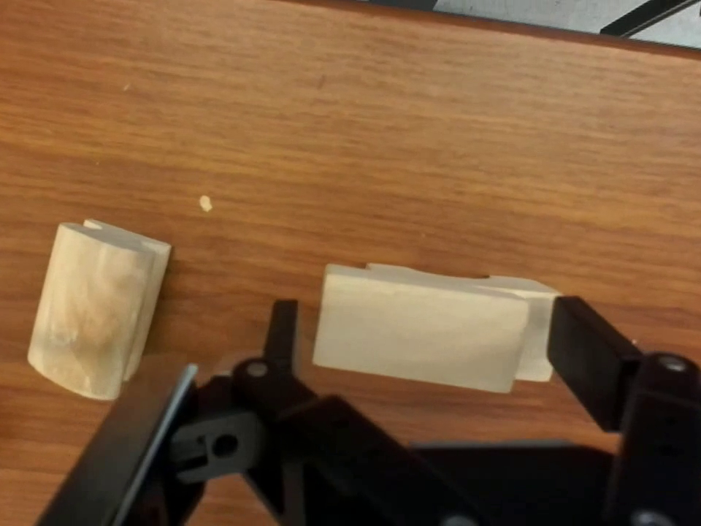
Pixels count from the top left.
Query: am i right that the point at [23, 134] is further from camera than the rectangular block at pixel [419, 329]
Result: yep
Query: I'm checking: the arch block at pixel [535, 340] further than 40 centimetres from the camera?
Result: nope
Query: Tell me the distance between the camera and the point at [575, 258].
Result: 20.2 centimetres
